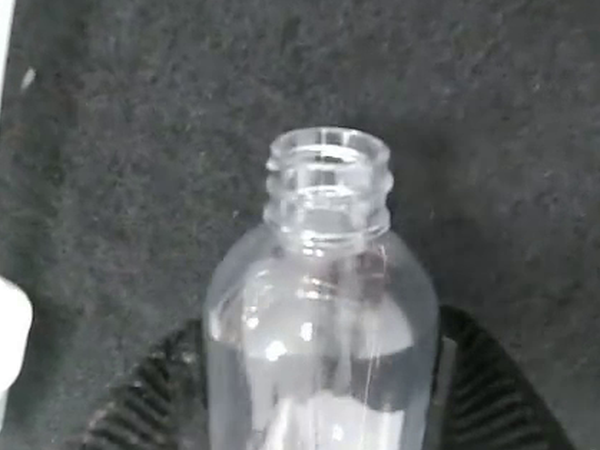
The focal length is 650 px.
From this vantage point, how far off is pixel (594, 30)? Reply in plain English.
Approximately 10.1 cm.

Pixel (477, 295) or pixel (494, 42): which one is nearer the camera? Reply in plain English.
It's pixel (494, 42).

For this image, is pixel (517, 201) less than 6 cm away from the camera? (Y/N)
N

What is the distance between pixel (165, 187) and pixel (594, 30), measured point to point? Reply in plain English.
Approximately 7.8 cm.

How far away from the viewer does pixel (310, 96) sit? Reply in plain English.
Estimated at 11.2 cm.

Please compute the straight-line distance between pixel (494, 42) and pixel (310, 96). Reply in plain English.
I'd say 3.1 cm.

